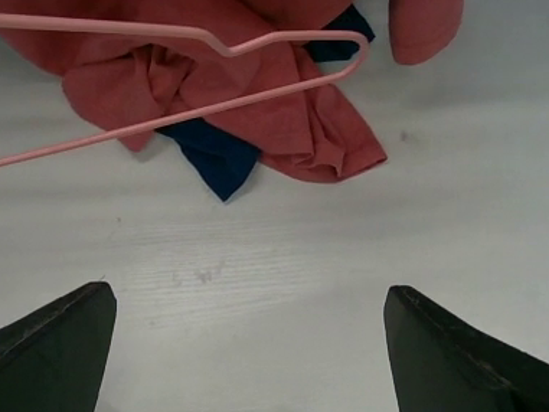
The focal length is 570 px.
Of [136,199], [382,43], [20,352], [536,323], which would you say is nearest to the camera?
[20,352]

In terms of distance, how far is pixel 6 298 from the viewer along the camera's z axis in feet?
1.696

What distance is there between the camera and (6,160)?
54.7 centimetres

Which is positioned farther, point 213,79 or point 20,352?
point 213,79

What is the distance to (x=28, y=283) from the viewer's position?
521 mm

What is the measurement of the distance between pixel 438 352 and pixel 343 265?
415 millimetres

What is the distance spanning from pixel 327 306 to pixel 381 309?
0.047 metres

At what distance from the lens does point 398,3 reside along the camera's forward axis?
461mm

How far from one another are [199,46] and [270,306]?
0.233m

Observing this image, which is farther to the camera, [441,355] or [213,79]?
[213,79]

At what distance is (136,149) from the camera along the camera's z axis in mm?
542

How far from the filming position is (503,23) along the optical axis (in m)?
0.588

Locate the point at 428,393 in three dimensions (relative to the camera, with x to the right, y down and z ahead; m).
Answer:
(0.030, 0.036, 0.107)

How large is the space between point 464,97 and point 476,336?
1.642 feet

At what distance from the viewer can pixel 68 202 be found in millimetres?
545

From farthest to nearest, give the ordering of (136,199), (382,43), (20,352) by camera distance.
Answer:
(382,43)
(136,199)
(20,352)

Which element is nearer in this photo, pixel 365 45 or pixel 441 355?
pixel 441 355

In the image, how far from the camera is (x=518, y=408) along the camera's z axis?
0.231 feet

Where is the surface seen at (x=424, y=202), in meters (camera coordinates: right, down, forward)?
(0.140, -0.003, 0.529)

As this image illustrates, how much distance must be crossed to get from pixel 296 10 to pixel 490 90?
211mm

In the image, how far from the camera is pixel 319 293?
1.661 ft

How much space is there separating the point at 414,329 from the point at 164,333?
0.413 meters

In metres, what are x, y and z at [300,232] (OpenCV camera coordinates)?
(0.024, 0.025, 0.525)
